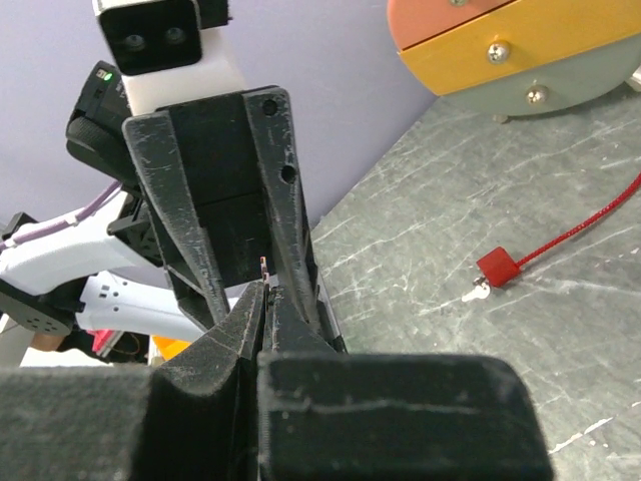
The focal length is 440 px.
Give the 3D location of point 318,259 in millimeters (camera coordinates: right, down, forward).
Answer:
(-4, 32, 760)

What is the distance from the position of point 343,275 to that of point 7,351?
704 millimetres

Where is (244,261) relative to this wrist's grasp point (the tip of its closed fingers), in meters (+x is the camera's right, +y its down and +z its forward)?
(-0.024, -0.007, 0.084)

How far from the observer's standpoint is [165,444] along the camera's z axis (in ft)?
0.121

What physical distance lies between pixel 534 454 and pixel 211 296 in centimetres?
16.9

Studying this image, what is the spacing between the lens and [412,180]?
0.671m

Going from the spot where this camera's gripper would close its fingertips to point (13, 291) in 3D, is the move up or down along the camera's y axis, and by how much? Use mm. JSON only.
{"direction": "down", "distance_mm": 34}

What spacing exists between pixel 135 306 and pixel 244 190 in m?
0.340

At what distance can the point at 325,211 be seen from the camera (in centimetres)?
83.2

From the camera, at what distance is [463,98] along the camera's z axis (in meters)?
0.549

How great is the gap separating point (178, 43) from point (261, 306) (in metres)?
0.137

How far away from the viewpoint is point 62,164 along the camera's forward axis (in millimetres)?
658

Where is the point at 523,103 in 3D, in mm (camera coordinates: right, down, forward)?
(232, -158, 515)

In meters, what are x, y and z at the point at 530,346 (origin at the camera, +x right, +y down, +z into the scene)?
(0.200, 0.101, 0.430)

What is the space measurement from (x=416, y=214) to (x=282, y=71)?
29.5 cm

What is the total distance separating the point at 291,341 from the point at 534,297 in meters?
0.422

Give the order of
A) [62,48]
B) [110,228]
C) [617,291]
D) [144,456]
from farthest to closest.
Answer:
[62,48], [617,291], [110,228], [144,456]

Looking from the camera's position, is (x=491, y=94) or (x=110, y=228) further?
(x=491, y=94)

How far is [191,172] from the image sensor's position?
20.5 centimetres

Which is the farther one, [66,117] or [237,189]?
[66,117]

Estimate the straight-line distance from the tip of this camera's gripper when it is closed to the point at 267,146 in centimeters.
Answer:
8.3

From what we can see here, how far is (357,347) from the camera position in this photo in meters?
0.596

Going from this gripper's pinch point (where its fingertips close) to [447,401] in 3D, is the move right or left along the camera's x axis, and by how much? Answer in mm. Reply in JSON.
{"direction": "right", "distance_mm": 26}

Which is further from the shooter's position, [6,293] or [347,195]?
[347,195]

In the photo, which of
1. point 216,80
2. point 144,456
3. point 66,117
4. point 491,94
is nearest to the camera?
point 144,456

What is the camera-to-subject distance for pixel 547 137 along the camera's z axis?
52.7 centimetres

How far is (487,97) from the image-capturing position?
1.736 feet
